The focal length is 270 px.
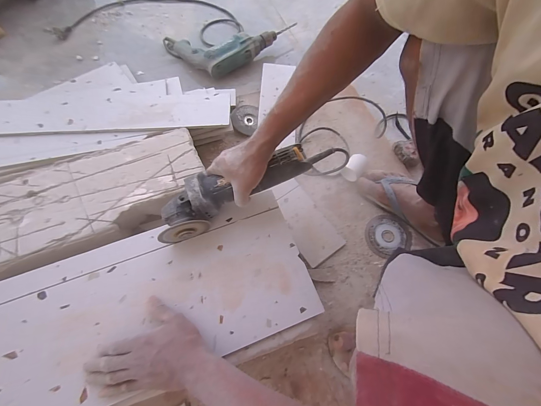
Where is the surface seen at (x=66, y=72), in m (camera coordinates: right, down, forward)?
(-0.607, -0.389, 0.796)

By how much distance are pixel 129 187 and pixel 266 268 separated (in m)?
0.32

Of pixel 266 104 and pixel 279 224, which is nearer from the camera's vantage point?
pixel 279 224

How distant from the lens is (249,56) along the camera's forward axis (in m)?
0.80

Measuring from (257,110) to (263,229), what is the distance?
390 millimetres

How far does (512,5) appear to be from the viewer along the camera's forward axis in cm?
17.9

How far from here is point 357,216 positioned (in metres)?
0.64

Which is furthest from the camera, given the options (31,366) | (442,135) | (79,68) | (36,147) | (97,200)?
(79,68)

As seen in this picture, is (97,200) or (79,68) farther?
(79,68)

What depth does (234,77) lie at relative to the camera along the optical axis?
819 mm

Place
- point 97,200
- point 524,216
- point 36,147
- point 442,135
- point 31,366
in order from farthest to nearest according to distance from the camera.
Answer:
point 36,147
point 97,200
point 31,366
point 442,135
point 524,216

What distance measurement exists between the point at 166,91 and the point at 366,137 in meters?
0.54

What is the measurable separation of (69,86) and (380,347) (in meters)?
0.93

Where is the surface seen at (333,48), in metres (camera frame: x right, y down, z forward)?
(0.080, -0.197, 0.340)

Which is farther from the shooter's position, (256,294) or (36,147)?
(36,147)

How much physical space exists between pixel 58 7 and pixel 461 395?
1388 mm

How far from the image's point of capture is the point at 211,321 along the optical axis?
16.98 inches

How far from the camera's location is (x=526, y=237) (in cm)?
19.4

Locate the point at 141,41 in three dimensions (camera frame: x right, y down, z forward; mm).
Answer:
(-422, -528, 878)

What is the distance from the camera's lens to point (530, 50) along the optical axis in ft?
0.57

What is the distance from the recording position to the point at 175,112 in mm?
632

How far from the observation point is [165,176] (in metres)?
0.55

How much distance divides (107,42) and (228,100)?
53.5 centimetres
